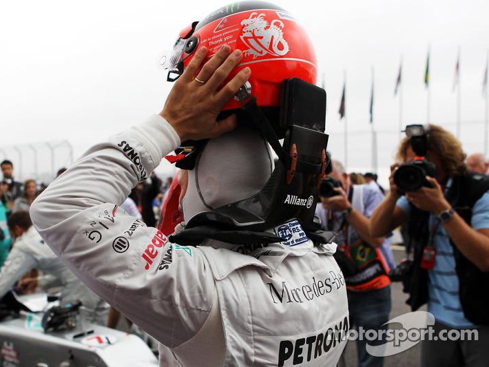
1. Could you check which is nearer to the camera, the white racing suit at (x=193, y=278) or the black camera at (x=417, y=166)?
The white racing suit
2. What is the Euclidean distance between the black camera at (x=417, y=166) and the white racing suit at (x=193, y=278) (meters)?
Approx. 1.09 m
3. Let me know the depth of the spot at pixel (x=184, y=157). Give it in meters.
Approx. 1.30 m
4. how far away is the spot at pixel (x=300, y=250) from the spot at pixel (x=302, y=99)
Give it in meters.
Approx. 0.36 m
5. What depth does the camera see the spot at pixel (x=300, y=250) at (meters)?
Approx. 1.23 m
6. Let me check the distance from the spot at pixel (x=271, y=256) to the spot at pixel (x=184, y=157). Give it in meters.
Approx. 0.32 m
